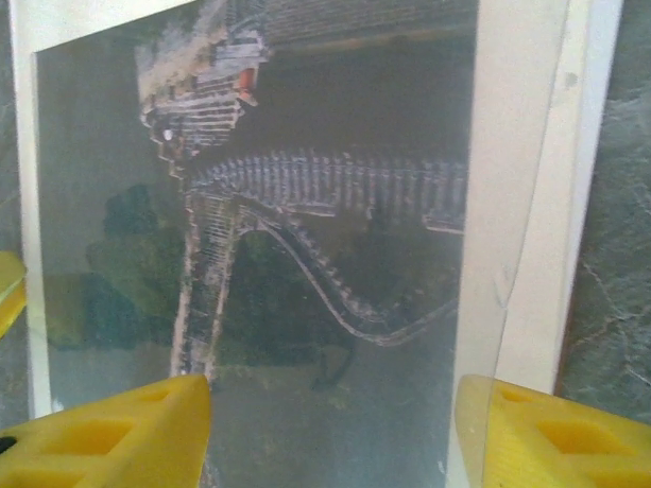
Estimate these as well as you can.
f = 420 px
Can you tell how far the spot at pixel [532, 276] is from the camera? 10.7 cm
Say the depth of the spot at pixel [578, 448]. 7.1 cm
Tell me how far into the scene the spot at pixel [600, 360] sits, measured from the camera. 10.2 cm
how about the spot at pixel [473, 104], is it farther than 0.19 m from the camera no
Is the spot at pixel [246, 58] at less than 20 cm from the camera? yes
